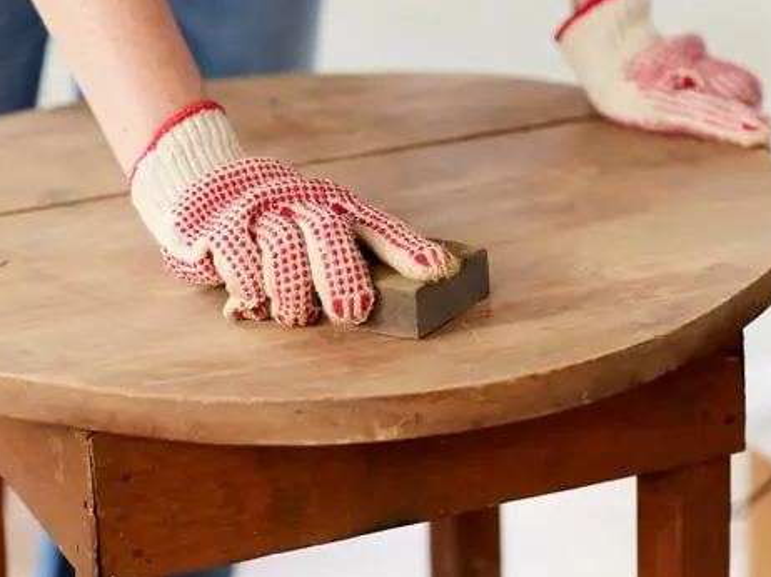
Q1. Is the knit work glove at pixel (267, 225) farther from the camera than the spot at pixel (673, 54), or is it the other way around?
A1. spot at pixel (673, 54)

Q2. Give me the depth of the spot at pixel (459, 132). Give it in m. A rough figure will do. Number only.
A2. 1.82

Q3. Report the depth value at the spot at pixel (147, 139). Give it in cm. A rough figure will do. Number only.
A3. 162

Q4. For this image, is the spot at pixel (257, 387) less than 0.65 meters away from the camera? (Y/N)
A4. N

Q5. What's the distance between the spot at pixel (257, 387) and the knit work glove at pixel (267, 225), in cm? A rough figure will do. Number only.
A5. 10

